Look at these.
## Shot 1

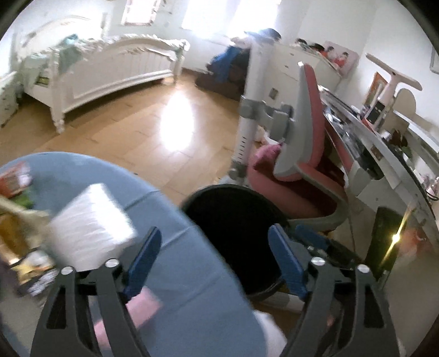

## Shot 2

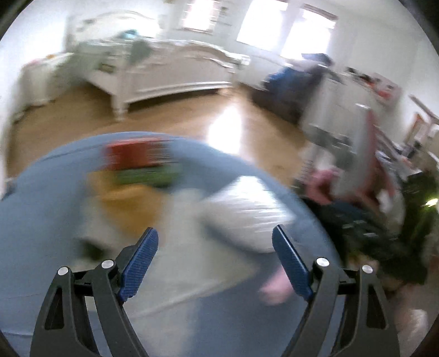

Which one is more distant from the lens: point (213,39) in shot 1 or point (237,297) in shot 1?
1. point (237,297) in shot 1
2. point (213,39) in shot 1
2. point (213,39) in shot 1
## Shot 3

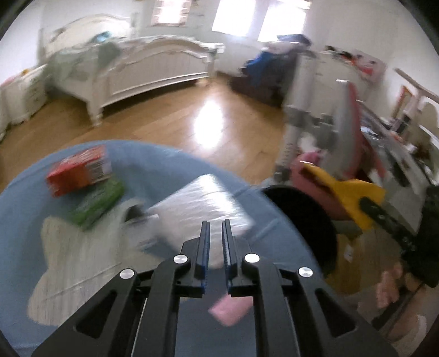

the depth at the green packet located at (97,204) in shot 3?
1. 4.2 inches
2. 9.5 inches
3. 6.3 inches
3. 6.3 inches
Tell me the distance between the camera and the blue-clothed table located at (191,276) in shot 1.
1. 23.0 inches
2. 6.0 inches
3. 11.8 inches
2. 6.0 inches
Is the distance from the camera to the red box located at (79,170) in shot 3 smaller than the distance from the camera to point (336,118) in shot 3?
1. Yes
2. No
1. Yes
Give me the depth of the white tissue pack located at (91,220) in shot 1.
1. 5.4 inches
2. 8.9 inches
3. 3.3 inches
1. 5.4 inches
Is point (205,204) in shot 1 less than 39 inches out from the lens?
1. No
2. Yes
2. Yes
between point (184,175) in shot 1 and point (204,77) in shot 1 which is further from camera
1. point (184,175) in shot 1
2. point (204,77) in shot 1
2. point (204,77) in shot 1
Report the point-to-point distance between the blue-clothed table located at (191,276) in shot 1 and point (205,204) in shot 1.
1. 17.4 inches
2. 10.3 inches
2. 10.3 inches
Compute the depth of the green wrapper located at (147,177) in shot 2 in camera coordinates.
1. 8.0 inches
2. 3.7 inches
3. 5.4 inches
1. 8.0 inches
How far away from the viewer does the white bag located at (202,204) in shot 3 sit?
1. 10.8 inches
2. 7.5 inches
2. 7.5 inches
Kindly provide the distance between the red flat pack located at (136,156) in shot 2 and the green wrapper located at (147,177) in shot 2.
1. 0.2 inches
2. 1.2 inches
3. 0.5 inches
2. 1.2 inches
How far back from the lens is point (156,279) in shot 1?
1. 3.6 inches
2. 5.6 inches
2. 5.6 inches
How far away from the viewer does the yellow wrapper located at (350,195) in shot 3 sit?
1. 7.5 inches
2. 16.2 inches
1. 7.5 inches
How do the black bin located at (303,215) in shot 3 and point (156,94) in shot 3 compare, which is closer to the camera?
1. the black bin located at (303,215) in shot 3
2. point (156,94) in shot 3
1. the black bin located at (303,215) in shot 3
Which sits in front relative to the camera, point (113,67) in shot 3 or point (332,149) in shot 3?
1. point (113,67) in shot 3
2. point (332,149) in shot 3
2. point (332,149) in shot 3
